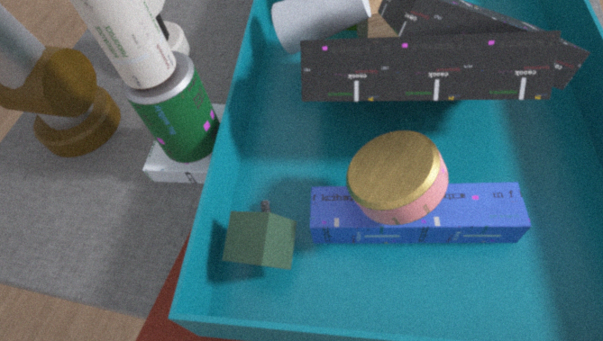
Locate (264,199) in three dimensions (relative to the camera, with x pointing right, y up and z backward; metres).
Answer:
(-0.042, -0.032, -0.442)

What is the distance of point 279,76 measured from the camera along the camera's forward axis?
1.788ft

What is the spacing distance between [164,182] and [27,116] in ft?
0.903

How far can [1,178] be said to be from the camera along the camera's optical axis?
50.8 cm

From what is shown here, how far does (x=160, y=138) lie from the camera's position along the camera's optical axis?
0.410 metres

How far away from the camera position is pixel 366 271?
38.6 centimetres

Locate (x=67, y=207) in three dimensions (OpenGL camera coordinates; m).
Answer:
(-0.289, -0.045, -0.471)

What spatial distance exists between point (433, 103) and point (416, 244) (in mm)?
188

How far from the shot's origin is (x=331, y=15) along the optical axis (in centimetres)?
45.9

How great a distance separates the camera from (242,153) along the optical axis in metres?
0.479

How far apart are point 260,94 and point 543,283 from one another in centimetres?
38.3

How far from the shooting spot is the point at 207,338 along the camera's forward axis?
371 mm

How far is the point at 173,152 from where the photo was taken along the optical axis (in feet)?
1.410

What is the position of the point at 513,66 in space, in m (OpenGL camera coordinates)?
(0.181, 0.090, -0.339)

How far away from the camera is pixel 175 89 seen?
363 millimetres
